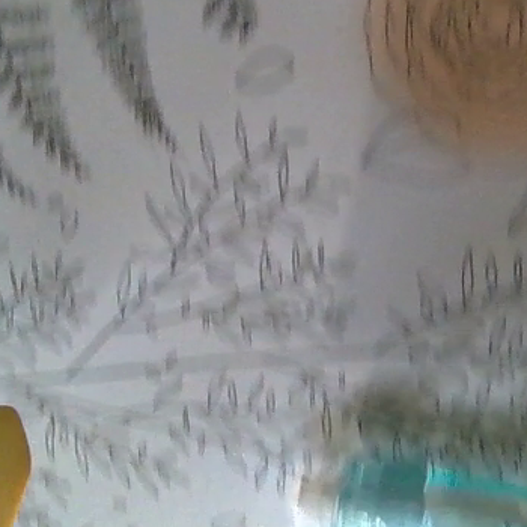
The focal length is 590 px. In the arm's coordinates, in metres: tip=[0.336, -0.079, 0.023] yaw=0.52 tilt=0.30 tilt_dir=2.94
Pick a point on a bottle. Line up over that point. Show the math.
Bottle: pixel (390, 514)
Spot straight below the gripper: (328, 393)
Error right in the picture ≈ 0.012 m
Error up in the picture ≈ -0.024 m
Picture right, in the arm's axes = (cos(yaw), sin(yaw)) = (cos(0.52), sin(0.52)) = (0.868, 0.497)
Picture up, in the arm's axes = (-sin(yaw), cos(yaw)) = (-0.497, 0.868)
Move = error right × picture right + error up × picture up = 0.012 × (0.868, 0.497) + (-0.024) × (-0.497, 0.868) = (0.022, -0.015) m
Goal = tip + move = (0.336, -0.079) + (0.022, -0.015) = (0.358, -0.094) m
Distance to move = √(0.022² + (-0.015)²) = 0.027 m
Lined up already (within 0.02 m)? 0.027 ≥ 0.02, so no
